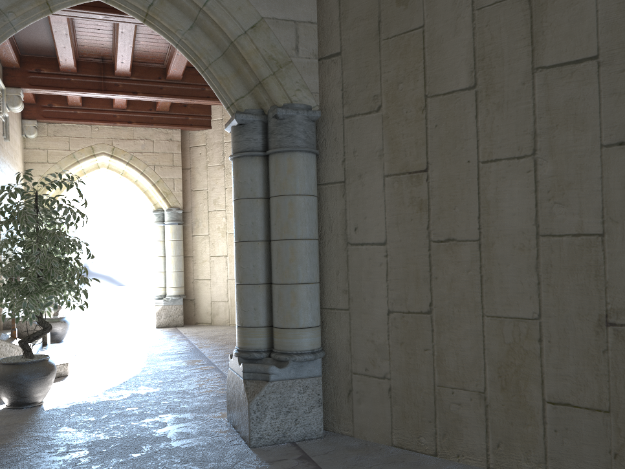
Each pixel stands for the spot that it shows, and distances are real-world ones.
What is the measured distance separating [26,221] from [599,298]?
11.4 feet

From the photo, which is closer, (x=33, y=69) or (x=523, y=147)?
(x=523, y=147)

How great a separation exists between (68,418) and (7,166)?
4033mm

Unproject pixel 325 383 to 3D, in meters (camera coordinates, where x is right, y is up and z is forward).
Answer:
(0.07, -0.82, 3.13)

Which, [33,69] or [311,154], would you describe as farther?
[33,69]

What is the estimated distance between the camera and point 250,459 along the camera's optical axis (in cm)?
269

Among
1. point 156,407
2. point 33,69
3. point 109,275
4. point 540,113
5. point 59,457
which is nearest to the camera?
point 540,113

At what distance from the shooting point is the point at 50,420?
3.45 metres

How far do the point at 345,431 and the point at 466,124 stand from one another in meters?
1.68

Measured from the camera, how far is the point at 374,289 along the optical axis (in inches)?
115

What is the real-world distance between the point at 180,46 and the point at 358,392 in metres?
2.05

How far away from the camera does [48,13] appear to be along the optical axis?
2889mm

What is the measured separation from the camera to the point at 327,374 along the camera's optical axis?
3121mm

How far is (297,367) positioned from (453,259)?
3.23 ft

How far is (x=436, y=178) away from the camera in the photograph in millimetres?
2697

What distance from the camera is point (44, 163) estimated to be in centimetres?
795

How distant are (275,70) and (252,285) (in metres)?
1.14

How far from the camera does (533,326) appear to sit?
7.81 feet

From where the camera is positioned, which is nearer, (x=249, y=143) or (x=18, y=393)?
(x=249, y=143)

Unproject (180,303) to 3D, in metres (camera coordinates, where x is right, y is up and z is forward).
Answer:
(-1.96, -1.02, 8.44)

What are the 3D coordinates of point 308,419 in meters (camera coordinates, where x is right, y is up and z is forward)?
(-0.02, -0.97, 2.96)

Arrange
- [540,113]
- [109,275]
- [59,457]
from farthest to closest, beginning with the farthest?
1. [109,275]
2. [59,457]
3. [540,113]

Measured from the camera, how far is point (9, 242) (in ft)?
12.3
